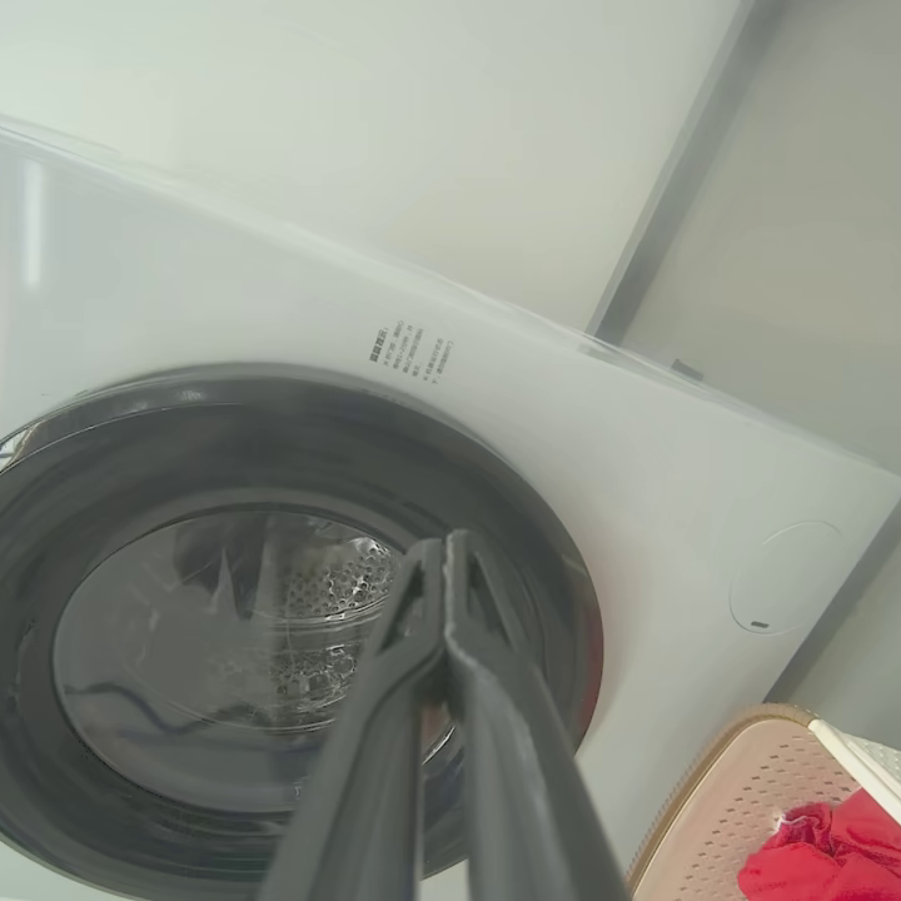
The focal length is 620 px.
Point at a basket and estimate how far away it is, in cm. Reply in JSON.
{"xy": [741, 800], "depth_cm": 48.6}
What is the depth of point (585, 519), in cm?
45.6
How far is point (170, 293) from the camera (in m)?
0.344
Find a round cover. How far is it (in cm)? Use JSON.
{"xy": [785, 577], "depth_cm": 53.1}
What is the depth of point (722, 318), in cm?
83.2
